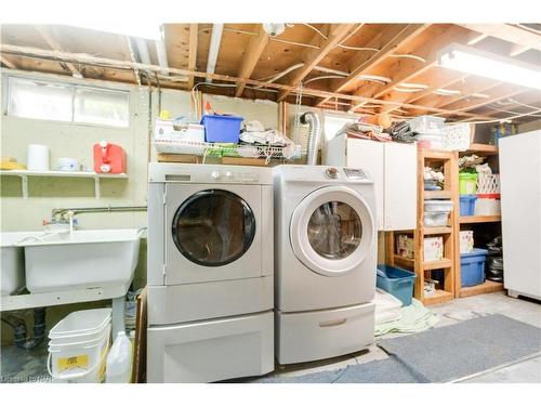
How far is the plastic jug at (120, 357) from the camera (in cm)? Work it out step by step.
Edges: (121, 331), (118, 383)
Real size ~ 31.7 cm
Size in the image = sqrt((121 - 118)**2 + (383 - 331)**2) = 52 px
Focal length ~ 240 px
Distance = focal length * real size / size in the image = 240 * 31.7 / 52 = 146.3 cm
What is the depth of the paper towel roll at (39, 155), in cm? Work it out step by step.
Edges: (37, 144), (37, 171)
Real size ~ 22.5 cm
Size in the image = 171 - 144 = 27 px
Distance = focal length * real size / size in the image = 240 * 22.5 / 27 = 200.0 cm
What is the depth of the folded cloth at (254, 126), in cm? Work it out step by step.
Edges: (243, 128), (264, 127)
Real size ~ 20.5 cm
Size in the image = sqrt((264 - 243)**2 + (128 - 127)**2) = 21 px
Distance = focal length * real size / size in the image = 240 * 20.5 / 21 = 234.3 cm
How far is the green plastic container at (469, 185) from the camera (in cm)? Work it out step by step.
Edges: (468, 172), (468, 194)
Real size ~ 27.8 cm
Size in the image = 194 - 172 = 22 px
Distance = focal length * real size / size in the image = 240 * 27.8 / 22 = 303.3 cm
